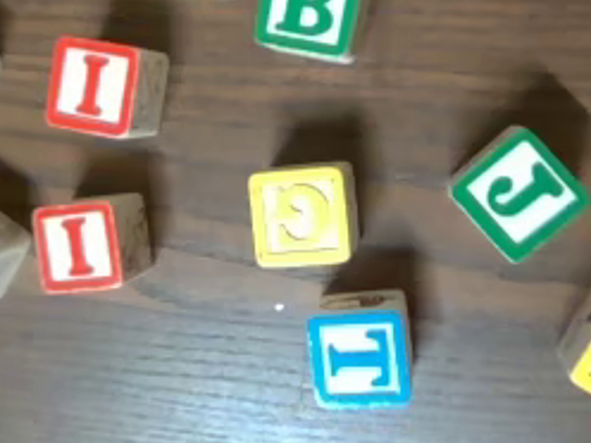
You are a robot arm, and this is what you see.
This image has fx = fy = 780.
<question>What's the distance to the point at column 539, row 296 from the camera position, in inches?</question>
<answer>Approximately 10 in.</answer>
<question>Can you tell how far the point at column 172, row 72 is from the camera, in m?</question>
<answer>The camera is 0.28 m from the point at column 172, row 72.</answer>
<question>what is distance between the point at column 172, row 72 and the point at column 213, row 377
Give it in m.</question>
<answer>Roughly 0.11 m in a straight line.</answer>
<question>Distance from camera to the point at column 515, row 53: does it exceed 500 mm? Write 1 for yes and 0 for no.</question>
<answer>0</answer>
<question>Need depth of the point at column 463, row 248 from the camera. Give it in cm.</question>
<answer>About 27 cm.</answer>
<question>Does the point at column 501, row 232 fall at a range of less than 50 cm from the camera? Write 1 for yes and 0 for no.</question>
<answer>1</answer>
